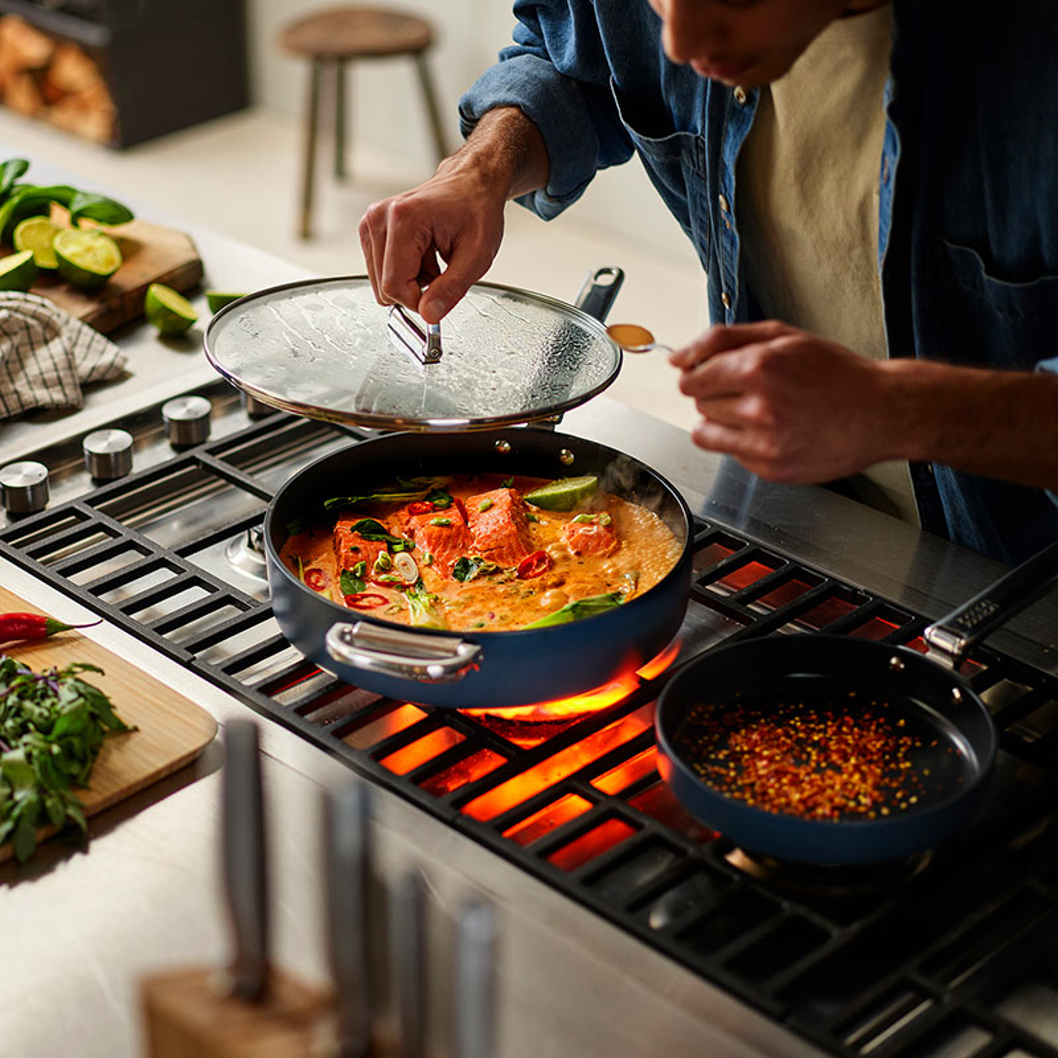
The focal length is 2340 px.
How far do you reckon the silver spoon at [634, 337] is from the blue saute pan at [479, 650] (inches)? roughly 12.1 in
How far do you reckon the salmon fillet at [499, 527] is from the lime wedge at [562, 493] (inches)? roughly 3.3 in
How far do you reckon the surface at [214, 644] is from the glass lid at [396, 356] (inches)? roughly 9.4 in
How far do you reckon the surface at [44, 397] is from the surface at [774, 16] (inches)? roughly 29.4 in
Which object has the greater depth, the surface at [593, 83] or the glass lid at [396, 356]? the surface at [593, 83]
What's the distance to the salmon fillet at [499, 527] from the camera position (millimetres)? roughly 1635 mm
